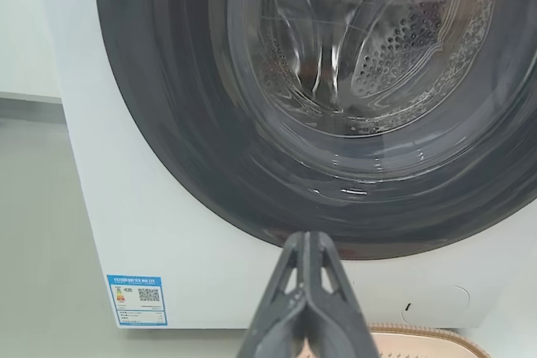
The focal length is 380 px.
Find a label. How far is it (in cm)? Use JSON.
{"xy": [136, 290], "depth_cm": 52.0}
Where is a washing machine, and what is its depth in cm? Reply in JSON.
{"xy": [360, 86], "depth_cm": 41.8}
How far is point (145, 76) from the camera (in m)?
0.31
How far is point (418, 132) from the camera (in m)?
0.44
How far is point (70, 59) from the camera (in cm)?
32.0
